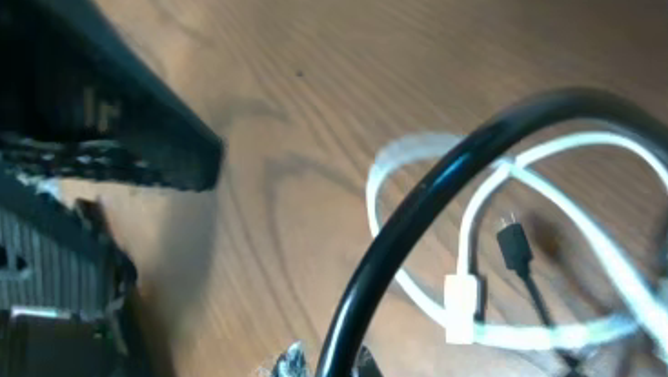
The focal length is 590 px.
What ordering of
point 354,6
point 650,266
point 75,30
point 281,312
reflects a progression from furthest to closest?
point 354,6 → point 281,312 → point 650,266 → point 75,30

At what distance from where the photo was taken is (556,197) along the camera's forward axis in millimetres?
235

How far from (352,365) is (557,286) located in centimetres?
16.6

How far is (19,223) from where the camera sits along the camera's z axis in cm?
9.4

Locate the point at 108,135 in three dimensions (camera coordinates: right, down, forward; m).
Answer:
(-0.056, -0.013, 0.144)

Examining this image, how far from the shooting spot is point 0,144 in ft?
0.51

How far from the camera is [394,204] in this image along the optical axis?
29.6cm

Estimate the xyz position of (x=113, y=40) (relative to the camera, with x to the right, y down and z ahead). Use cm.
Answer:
(-5.2, -3.5, 13.7)

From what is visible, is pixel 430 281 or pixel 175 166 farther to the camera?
pixel 430 281

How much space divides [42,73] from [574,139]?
0.19 metres

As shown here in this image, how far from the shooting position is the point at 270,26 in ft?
1.43

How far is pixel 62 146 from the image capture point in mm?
150

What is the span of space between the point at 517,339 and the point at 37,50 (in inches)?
7.57

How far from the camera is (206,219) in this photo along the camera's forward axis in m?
0.43

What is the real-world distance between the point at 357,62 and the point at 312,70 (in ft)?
0.14

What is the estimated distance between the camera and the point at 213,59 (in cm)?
49.0

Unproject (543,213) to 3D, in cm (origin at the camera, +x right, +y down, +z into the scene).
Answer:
(8.3, 1.0, 23.7)

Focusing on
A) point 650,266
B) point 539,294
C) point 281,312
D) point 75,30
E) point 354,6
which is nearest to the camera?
point 75,30

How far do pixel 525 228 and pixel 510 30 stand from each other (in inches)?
3.72

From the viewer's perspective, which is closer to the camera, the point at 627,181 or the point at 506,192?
the point at 627,181

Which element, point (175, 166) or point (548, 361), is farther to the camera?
point (548, 361)

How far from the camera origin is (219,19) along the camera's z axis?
50.1 centimetres

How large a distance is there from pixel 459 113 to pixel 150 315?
29.6 cm
